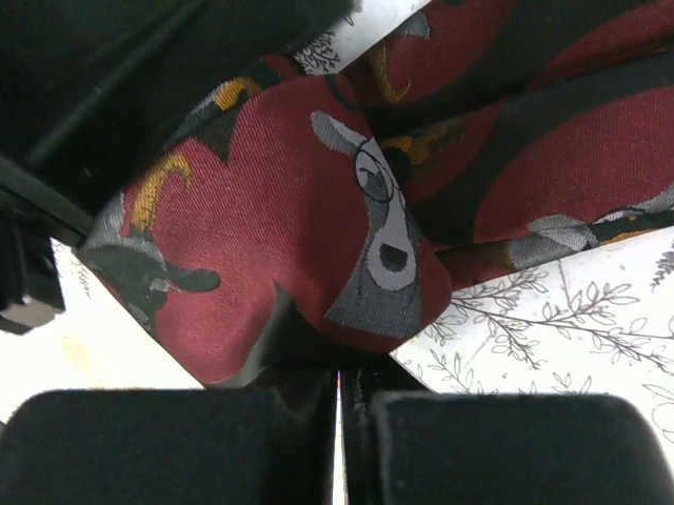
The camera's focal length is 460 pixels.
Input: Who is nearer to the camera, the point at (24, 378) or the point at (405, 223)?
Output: The point at (405, 223).
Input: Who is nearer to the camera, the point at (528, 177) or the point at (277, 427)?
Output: The point at (277, 427).
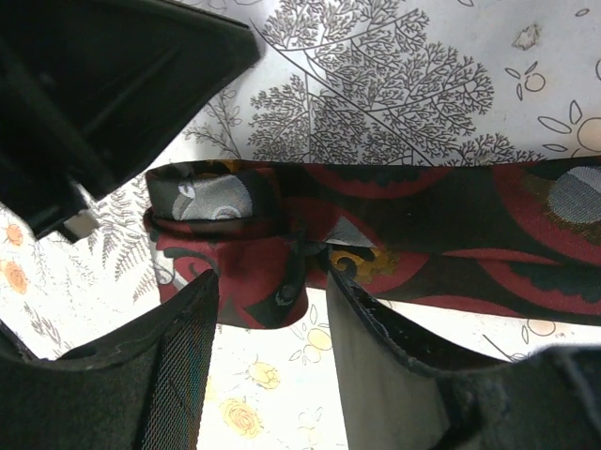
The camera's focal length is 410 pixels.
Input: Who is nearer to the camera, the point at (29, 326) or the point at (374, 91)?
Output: The point at (374, 91).
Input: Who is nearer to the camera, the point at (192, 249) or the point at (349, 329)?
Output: The point at (349, 329).
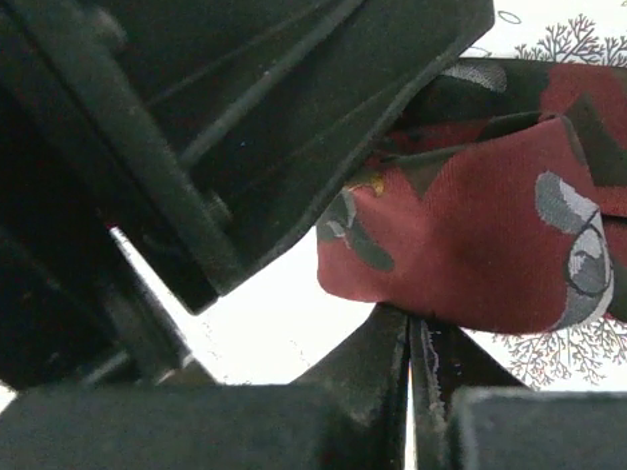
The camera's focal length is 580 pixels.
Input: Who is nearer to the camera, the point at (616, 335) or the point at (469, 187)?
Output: The point at (469, 187).
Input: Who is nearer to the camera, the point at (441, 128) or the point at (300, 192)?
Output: The point at (300, 192).
